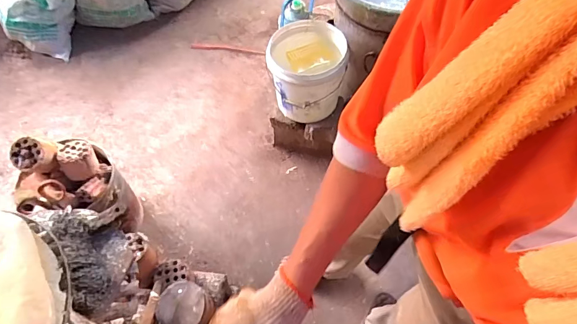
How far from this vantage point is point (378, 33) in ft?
3.853

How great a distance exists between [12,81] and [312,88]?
1.488 m

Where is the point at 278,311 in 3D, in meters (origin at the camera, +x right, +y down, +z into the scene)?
(-0.010, 0.152, 0.378)

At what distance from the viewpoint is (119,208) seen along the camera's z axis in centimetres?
74.2

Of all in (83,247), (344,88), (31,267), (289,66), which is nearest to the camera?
(31,267)

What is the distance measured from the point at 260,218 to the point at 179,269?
0.446 m

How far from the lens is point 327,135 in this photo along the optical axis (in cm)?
138.2

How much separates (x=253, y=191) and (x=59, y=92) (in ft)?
3.525

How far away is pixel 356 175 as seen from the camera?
0.394 m

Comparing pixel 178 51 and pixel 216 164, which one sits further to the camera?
pixel 178 51

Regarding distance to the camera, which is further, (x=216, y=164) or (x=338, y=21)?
(x=216, y=164)

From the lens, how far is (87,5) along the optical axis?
1.821 metres

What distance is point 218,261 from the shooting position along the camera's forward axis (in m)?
1.356

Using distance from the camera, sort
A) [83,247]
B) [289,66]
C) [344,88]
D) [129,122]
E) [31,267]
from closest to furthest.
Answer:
1. [31,267]
2. [83,247]
3. [289,66]
4. [344,88]
5. [129,122]

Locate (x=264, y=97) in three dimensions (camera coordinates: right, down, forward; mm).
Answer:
(-113, -308, 1777)

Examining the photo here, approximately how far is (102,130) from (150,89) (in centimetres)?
29.2

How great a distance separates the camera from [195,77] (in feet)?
5.864

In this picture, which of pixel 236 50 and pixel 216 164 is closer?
pixel 216 164

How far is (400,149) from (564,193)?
92mm

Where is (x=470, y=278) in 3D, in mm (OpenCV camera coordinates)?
(156, 100, 320)

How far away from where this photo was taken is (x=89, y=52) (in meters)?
1.870

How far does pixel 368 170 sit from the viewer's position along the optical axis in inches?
15.40

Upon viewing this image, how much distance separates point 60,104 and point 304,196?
47.58 inches
